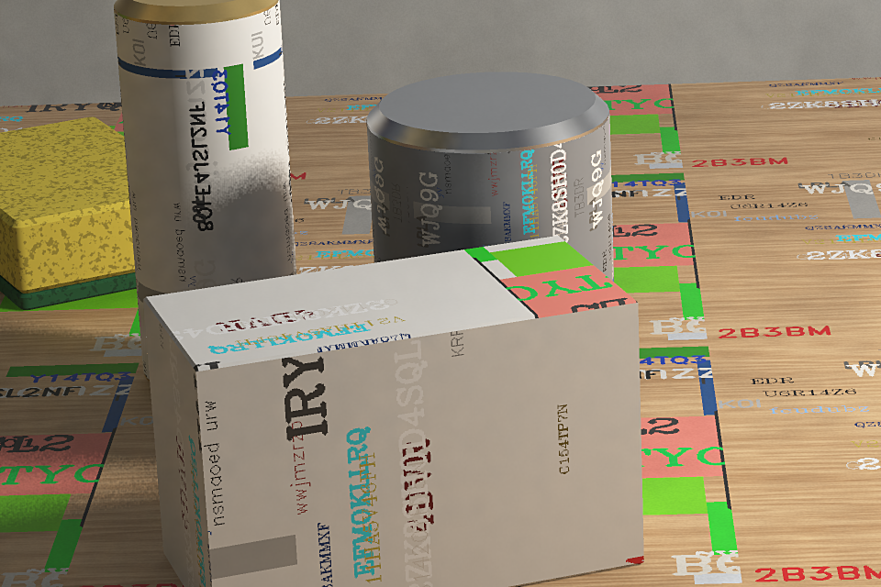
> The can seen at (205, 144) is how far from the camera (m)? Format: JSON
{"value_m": 0.971}
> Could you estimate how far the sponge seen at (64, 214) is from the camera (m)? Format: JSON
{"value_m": 1.094}
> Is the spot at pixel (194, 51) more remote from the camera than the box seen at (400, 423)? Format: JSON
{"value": true}
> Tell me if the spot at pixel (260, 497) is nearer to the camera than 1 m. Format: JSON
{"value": true}
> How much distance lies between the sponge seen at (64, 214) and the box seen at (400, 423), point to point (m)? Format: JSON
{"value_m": 0.294}
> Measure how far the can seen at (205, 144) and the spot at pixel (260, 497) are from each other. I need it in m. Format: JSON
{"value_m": 0.178}
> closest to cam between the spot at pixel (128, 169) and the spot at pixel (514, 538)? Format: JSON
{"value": "spot at pixel (514, 538)"}
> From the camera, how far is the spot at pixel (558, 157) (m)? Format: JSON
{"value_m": 0.905}
